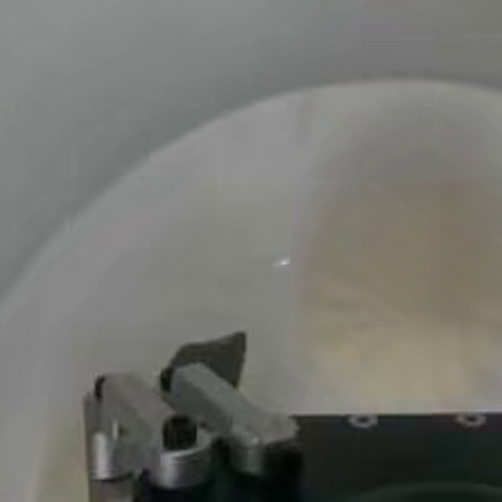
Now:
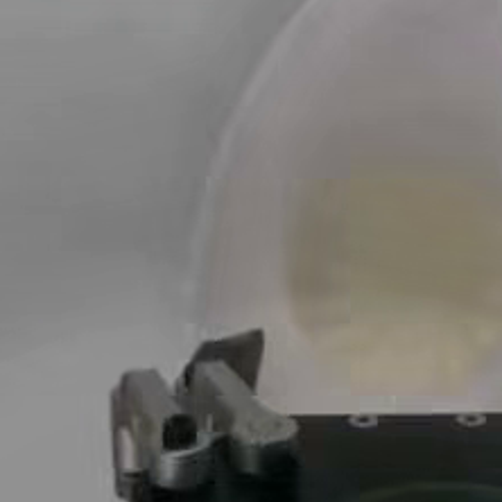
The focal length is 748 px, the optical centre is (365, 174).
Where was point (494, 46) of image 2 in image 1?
[281, 257]
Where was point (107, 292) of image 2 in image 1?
out of view
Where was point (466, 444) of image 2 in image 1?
on the gripper
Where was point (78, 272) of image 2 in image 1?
out of view
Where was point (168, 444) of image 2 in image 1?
on the gripper
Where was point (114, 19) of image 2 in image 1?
out of view
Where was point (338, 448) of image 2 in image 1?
on the gripper
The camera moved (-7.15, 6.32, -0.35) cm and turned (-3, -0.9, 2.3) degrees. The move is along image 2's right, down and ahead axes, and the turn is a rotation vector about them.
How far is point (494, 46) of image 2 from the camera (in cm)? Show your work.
Same point in image 1: (281, 257)
Lens distortion: small
With the camera's turn undone = (281, 257) rotated by (3, 0.9, -2.3) degrees = (296, 220)
Shift in x = 296 - 494 = -198 px
Pixels from centre = 296 - 365 = -69 px
Depth = (focal length * move right - pixels from centre * move ahead) / shift = (748 * (-7.15) - (-69) * (-0.35)) / (-198) = (-5348.2 - 24.15) / (-198) = -5372.35 / (-198) = 27.1 cm
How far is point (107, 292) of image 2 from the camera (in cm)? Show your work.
Same point in image 1: out of view, so can't triangulate
Depth ≈ 26.2 cm
